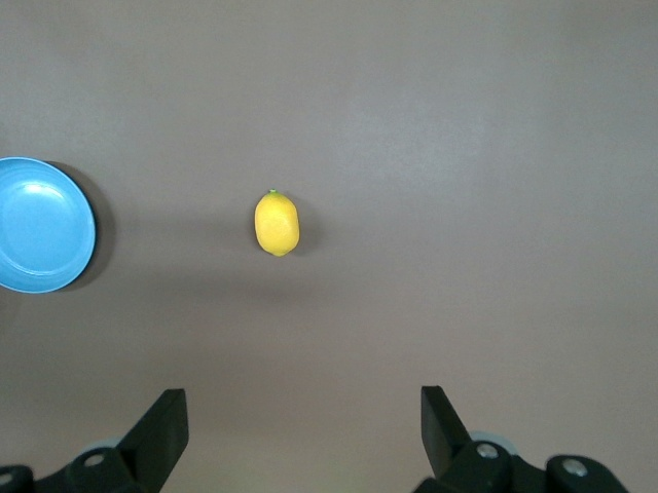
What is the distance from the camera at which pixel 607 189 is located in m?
0.564

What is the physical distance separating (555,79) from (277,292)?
19.50 inches

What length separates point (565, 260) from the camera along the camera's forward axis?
0.582 meters

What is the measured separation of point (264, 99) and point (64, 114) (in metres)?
0.292

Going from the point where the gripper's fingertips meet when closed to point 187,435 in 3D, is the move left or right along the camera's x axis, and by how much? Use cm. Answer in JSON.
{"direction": "left", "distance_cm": 4.6}

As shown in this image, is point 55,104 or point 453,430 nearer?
point 453,430

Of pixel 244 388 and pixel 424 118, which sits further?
pixel 244 388

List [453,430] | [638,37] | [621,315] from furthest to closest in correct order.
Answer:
[621,315], [638,37], [453,430]

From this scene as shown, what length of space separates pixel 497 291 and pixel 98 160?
24.40 inches

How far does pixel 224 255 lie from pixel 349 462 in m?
0.393

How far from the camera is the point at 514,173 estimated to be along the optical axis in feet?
1.849

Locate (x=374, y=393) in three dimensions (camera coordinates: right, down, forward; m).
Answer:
(0.068, 0.230, 0.625)

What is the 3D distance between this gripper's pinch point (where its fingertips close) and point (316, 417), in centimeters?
51.6

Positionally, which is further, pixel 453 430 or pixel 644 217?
pixel 644 217

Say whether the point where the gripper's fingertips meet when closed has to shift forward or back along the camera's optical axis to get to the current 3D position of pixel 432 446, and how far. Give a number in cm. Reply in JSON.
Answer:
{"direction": "back", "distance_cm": 3.0}

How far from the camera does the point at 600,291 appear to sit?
58.8 centimetres

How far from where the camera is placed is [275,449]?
0.646m

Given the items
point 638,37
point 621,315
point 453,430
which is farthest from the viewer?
point 621,315

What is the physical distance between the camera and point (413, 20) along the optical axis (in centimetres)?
53.4

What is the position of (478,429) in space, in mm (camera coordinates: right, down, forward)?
(234, 290, 630)

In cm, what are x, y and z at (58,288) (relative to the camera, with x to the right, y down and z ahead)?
(-40.8, 6.0, 58.7)

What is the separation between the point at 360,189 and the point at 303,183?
82 millimetres

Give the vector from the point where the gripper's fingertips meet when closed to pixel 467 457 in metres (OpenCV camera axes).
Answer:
(0.046, -0.005, -0.061)

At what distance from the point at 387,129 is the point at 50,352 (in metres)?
0.628

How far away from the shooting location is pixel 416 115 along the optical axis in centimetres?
55.5

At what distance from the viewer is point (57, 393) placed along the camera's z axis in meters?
0.642

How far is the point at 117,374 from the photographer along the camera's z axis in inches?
24.92
